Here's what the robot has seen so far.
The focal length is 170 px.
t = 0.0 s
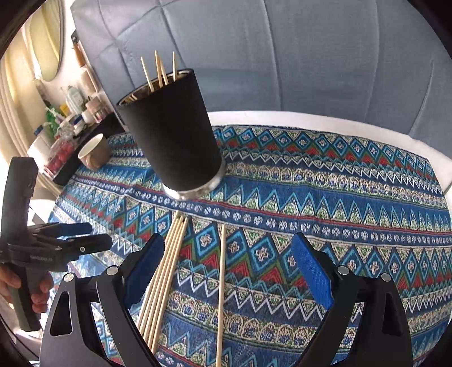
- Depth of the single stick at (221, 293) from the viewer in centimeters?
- approx. 16.1 cm
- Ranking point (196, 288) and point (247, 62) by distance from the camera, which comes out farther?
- point (247, 62)
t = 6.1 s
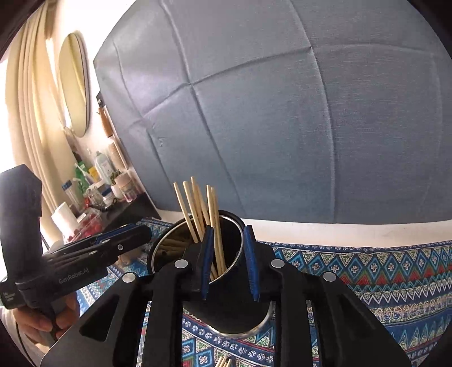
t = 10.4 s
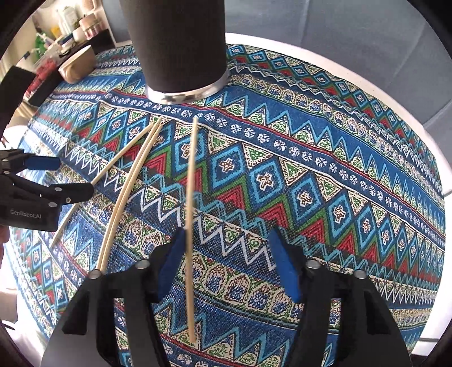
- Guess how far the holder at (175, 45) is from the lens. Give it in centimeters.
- approx. 11.6 cm
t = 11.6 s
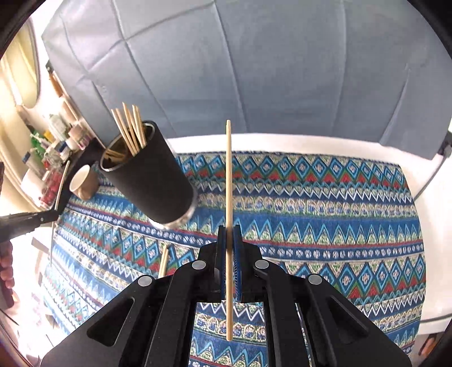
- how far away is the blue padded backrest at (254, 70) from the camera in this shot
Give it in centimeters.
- approx. 25.8 cm
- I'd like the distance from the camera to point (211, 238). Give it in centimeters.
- approx. 27.7 cm
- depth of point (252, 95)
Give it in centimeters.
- approx. 30.4 cm
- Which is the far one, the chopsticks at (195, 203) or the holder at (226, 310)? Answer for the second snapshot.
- the chopsticks
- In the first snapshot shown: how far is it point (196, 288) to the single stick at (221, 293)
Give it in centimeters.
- approx. 2.9 cm
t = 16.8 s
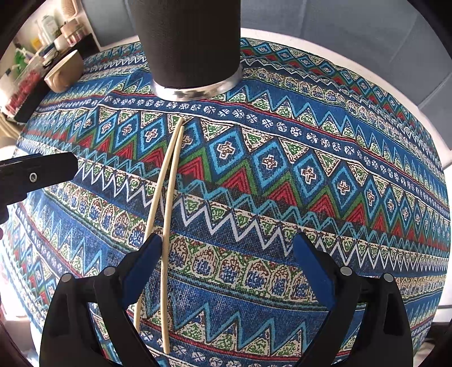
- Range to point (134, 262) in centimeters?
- approx. 7.5 cm
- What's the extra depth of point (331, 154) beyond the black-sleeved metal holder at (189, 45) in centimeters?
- approx. 3.0 cm
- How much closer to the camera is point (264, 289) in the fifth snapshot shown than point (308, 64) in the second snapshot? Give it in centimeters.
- 6.0 cm
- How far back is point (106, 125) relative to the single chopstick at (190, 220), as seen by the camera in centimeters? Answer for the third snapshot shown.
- approx. 4.4 cm
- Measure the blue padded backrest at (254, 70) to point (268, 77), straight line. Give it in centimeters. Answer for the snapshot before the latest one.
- approx. 2.7 cm
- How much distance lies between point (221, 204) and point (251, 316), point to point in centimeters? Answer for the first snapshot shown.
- approx. 14.8 cm
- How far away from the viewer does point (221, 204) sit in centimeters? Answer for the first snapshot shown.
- approx. 23.6 cm
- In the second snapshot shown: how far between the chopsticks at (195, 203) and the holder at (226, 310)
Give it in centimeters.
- approx. 11.9 cm
